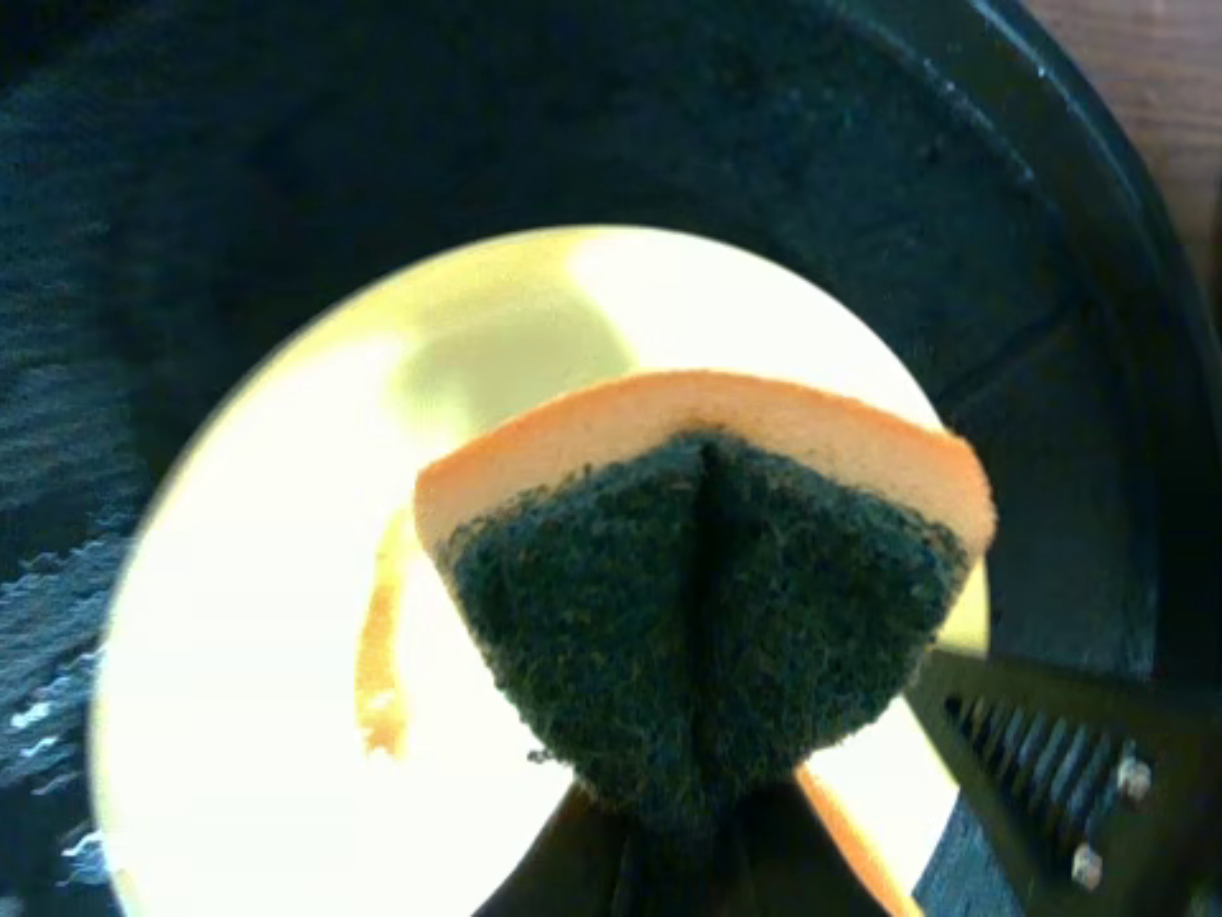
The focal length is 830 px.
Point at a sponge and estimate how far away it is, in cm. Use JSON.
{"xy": [706, 536], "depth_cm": 6.7}
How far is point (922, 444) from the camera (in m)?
0.070
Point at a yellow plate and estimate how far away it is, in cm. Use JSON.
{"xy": [263, 818], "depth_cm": 15.4}
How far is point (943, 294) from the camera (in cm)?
22.0
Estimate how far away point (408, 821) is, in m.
0.165
